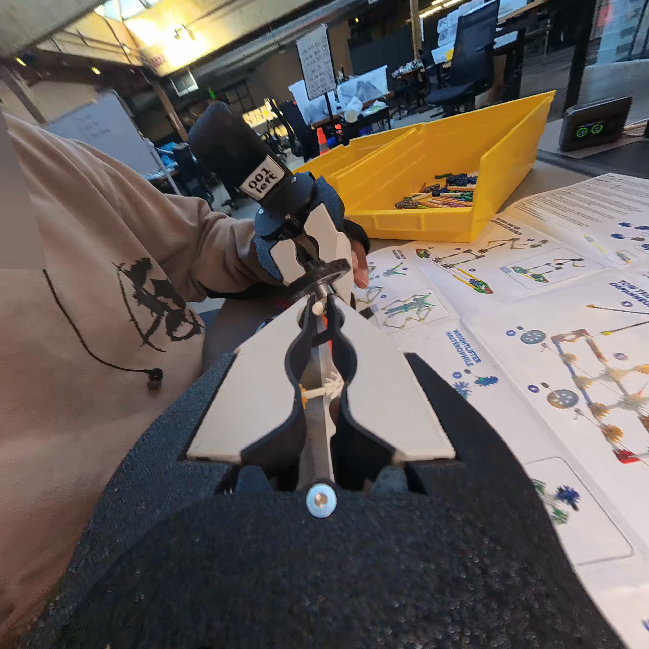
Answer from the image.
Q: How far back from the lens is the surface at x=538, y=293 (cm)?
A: about 25.5 centimeters
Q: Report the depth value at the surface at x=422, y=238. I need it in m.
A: about 0.394 meters
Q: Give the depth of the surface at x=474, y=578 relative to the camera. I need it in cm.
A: about 4.3 centimeters
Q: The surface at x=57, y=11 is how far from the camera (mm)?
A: about 3720 millimeters
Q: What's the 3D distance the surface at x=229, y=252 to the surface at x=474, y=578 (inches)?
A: about 16.7 inches
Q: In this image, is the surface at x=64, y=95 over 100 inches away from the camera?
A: yes
